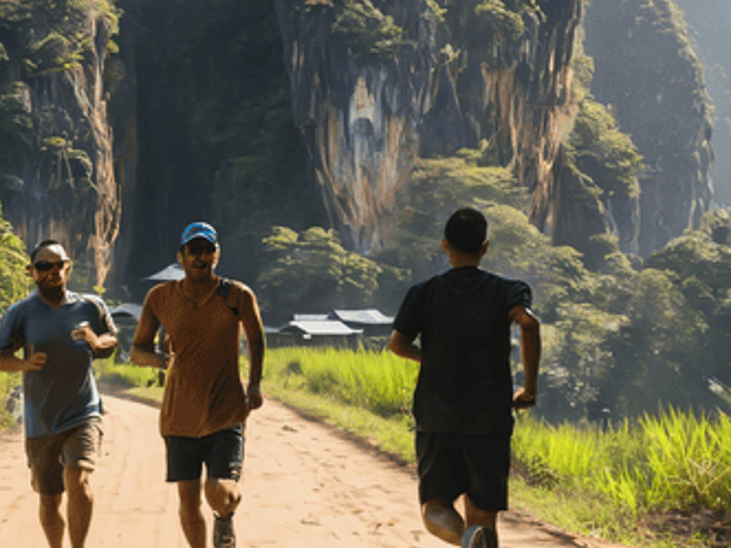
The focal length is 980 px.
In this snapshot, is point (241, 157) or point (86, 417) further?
point (241, 157)

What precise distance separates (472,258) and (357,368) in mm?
15129

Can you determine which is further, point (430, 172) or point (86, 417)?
point (430, 172)

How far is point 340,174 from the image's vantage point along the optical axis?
5055cm

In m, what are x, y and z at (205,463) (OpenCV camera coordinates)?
(-0.72, 0.85, 4.36)

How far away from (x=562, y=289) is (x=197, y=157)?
68.1ft

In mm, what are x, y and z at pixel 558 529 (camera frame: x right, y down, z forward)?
(1183, 1646, 6749)

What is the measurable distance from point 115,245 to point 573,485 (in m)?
44.2

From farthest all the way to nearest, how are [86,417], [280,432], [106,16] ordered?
1. [106,16]
2. [280,432]
3. [86,417]

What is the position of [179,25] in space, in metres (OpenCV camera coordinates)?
(-10.94, -14.66, 56.73)

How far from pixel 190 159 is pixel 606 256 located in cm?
2469

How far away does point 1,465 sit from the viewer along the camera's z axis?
920cm

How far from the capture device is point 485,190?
52.4m

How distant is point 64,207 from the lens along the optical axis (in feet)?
148

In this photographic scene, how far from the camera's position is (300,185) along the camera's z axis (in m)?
53.1

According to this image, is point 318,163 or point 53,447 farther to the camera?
point 318,163

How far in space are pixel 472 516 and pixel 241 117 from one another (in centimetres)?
5219

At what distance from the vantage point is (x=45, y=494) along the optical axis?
4430 mm

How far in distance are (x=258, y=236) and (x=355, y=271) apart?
605cm

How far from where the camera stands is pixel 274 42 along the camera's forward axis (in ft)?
182

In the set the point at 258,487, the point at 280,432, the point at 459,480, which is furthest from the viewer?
the point at 280,432

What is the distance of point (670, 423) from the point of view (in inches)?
334

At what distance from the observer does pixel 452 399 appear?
3728 millimetres
